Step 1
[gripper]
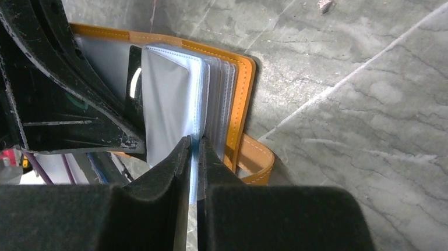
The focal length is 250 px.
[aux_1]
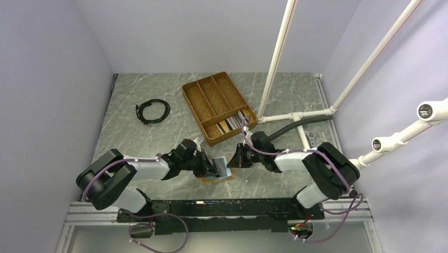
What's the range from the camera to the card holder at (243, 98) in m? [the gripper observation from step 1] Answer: approximately 0.135 m
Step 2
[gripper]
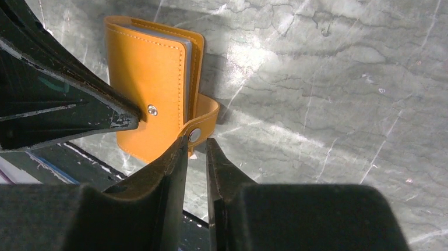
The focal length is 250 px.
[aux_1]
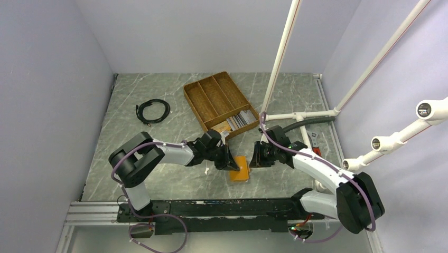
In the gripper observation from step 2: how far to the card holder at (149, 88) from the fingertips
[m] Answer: approximately 0.047 m
